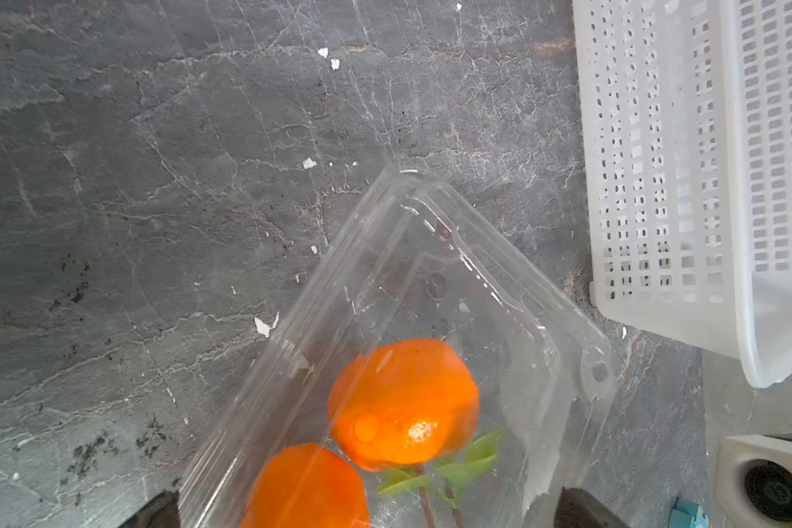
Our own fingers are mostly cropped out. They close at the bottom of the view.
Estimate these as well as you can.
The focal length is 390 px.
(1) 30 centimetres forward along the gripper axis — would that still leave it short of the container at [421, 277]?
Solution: No
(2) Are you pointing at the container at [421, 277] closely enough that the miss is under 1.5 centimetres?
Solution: No
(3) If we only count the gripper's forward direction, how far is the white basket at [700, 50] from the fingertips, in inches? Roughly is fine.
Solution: Close to 7 inches.
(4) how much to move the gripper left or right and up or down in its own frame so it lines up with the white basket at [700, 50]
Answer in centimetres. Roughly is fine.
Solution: In the gripper's frame, pointing the fingers straight at the white basket at [700, 50] calls for a shift of 18 centimetres right and 11 centimetres up.
